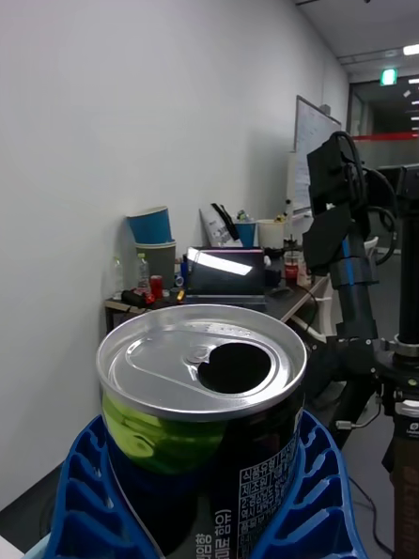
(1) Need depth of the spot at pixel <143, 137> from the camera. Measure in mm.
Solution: about 1781 millimeters
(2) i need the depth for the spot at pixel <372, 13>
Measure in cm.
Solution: about 368.8 centimeters
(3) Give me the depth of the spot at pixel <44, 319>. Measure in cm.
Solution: about 139.9 centimeters
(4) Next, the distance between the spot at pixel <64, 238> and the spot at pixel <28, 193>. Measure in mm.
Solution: about 222 millimeters
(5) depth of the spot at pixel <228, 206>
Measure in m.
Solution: about 2.653 meters
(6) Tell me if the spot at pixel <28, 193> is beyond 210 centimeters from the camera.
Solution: no
